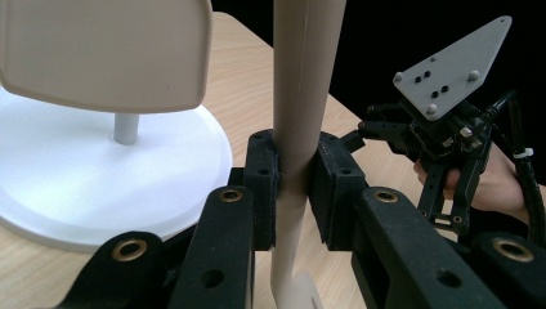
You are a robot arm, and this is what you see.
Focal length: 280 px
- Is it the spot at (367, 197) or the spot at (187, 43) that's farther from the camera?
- The spot at (187, 43).
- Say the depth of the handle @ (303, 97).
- 7.9 cm.
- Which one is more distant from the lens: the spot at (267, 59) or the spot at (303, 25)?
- The spot at (267, 59).
